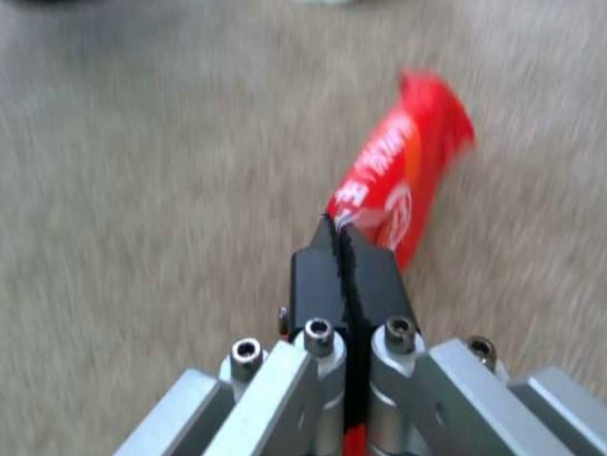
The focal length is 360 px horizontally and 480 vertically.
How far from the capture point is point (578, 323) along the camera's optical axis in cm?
16.4

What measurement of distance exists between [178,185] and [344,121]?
0.365 ft

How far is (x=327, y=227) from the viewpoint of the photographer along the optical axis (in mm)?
138

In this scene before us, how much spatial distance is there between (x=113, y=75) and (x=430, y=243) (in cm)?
24.9

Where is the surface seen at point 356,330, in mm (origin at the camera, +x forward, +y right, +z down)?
(104, 15, 22)

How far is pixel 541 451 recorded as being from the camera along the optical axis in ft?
0.182

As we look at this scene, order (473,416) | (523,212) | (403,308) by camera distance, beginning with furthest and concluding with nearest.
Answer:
(523,212)
(403,308)
(473,416)

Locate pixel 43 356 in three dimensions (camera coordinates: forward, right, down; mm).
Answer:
(164, -119, 44)

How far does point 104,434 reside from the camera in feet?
0.481

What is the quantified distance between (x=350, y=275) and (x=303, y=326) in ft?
0.081

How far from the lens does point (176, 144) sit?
9.34 inches

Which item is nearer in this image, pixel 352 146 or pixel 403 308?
pixel 403 308

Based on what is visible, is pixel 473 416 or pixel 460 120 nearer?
pixel 473 416

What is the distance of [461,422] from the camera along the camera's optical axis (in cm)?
6.8

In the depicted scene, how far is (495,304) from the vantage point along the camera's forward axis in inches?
6.71

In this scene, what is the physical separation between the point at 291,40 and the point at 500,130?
16.5 centimetres

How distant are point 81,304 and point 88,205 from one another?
53 millimetres

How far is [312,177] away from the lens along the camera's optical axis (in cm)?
21.8

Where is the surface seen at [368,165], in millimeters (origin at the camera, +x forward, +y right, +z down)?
(154, 28, -20)

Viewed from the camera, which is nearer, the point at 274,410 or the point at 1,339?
the point at 274,410

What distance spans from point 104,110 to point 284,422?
0.250 meters

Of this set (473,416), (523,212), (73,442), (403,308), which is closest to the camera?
(473,416)

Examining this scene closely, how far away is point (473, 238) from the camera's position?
0.191 meters
